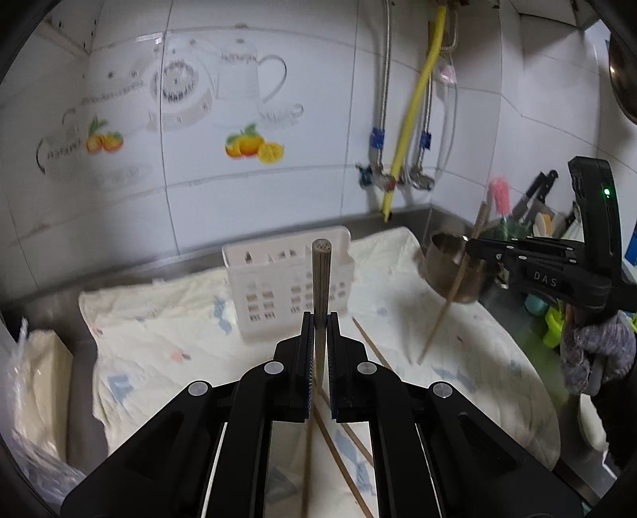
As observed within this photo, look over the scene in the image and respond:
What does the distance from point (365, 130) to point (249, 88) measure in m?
0.24

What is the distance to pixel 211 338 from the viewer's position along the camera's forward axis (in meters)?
0.35

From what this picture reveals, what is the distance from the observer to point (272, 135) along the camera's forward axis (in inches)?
14.13

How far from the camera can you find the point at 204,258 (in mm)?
370

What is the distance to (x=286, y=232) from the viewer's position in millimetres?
452

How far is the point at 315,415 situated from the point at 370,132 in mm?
502

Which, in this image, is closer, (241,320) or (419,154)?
(241,320)

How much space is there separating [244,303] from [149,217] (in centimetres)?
20.7

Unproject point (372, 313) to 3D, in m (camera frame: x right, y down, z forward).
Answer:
(0.094, 0.102, 0.435)

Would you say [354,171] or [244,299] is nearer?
[244,299]

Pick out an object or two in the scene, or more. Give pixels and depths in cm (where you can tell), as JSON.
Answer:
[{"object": "quilted cloth", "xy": [167, 339], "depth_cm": 32.9}, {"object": "cream utensil holder", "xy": [291, 287], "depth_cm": 33.0}, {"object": "wooden chopstick", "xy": [321, 279]}, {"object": "folded towel", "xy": [36, 375]}]

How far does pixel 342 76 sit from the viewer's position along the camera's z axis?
356 mm

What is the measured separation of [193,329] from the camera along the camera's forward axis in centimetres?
36.0

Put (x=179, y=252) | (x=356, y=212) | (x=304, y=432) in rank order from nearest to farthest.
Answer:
(x=304, y=432), (x=179, y=252), (x=356, y=212)

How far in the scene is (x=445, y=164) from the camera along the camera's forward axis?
584 mm

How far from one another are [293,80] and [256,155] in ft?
0.47

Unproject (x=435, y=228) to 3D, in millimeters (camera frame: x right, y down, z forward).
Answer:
(328, -84, 646)

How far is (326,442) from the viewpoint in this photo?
9.13 inches
